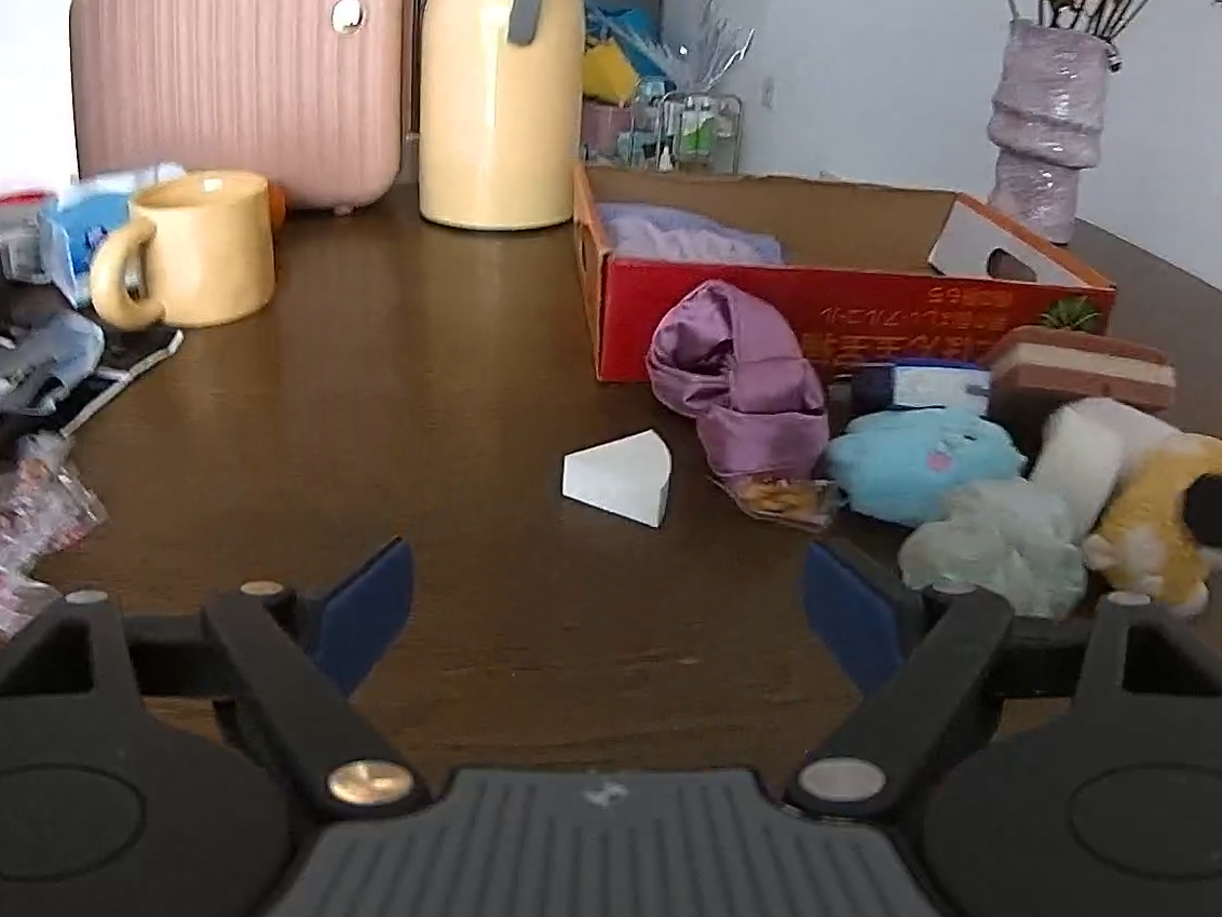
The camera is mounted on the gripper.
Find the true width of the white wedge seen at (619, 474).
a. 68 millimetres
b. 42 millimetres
b.

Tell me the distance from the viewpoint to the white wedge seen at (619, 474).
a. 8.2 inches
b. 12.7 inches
b.

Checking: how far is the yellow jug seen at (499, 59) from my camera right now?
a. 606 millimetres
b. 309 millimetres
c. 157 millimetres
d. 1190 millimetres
a.

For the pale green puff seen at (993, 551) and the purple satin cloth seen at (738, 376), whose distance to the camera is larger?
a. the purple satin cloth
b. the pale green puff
a.

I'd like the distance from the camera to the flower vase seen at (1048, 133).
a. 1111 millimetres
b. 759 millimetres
b.

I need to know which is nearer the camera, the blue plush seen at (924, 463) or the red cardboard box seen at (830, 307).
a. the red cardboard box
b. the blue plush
b.

